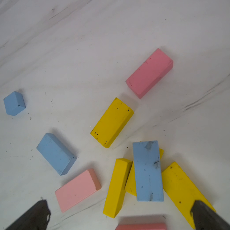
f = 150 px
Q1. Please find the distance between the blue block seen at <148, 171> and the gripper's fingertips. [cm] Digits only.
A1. 7.5

